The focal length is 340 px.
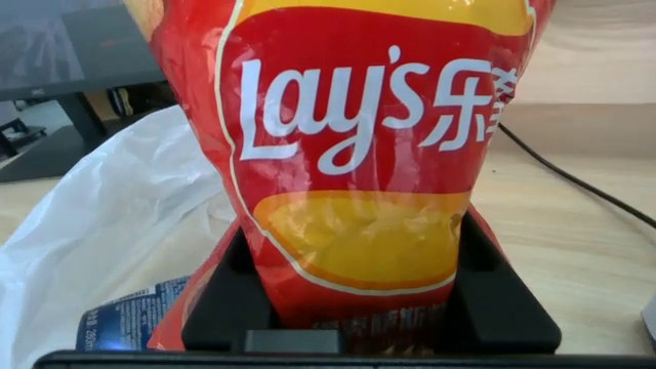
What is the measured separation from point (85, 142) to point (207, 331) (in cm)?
68.8

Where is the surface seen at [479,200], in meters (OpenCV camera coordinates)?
(0.146, 0.016, 0.316)

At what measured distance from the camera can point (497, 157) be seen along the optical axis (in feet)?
1.212

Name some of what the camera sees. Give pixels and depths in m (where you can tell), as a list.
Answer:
- chips bag (358, 154): 0.060 m
- shopping bag (113, 214)

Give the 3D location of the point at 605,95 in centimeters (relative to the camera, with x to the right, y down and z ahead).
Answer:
(36.4, -11.5, 42.9)

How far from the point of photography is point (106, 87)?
517mm

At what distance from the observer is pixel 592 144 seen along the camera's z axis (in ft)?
1.203

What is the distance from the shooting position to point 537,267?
0.248 m

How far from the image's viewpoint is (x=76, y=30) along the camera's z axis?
48.9 cm

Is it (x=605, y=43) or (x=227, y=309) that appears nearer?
(x=227, y=309)

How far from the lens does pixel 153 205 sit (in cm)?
26.3

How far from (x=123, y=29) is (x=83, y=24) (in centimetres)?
6.3

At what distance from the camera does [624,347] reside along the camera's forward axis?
0.195 meters

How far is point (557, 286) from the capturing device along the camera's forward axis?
232 mm

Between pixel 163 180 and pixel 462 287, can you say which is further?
pixel 163 180

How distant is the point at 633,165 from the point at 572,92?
0.508 feet

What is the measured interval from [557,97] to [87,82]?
69.0 centimetres

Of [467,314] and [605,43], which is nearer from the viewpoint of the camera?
[467,314]
